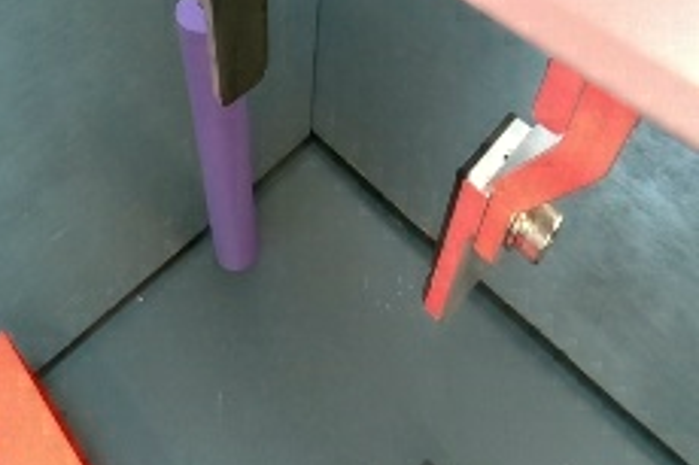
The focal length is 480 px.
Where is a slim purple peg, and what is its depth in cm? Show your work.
Pixel: (226, 144)
Endpoints: (194, 135), (248, 126)
Size in pixels = sqrt((248 - 194)^2 + (135 - 126)^2) = 55 px
Real size ≈ 3.3 cm
Distance from the camera = focal length * real size / size in pixels = 480 * 3.3 / 55 = 28.8 cm
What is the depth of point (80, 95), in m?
0.32
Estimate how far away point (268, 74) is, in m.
0.39
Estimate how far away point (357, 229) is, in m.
0.38
